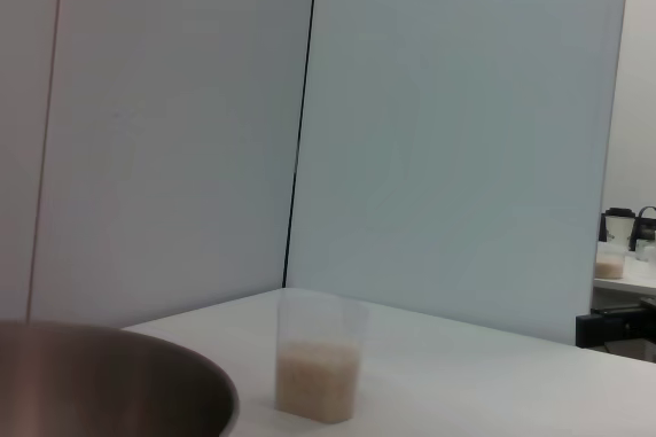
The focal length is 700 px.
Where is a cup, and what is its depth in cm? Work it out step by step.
Pixel: (321, 330)
Edge pixels: (276, 351), (360, 363)
Apparent span = sqrt((360 - 276)^2 + (363 - 351)^2) = 85 px
Real span: about 6.1 cm
Depth = focal length * real span / apparent span = 700 * 6.1 / 85 = 50.2 cm
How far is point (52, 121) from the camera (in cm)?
60.2
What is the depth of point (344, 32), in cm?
91.8
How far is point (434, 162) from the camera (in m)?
0.869
